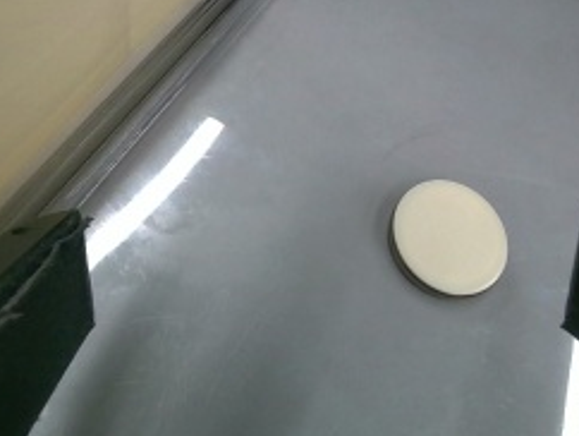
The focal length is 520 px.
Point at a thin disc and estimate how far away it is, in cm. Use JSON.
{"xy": [448, 235], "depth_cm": 15.0}
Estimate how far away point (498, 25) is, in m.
0.197
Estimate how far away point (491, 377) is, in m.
0.139
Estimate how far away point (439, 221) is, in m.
0.151
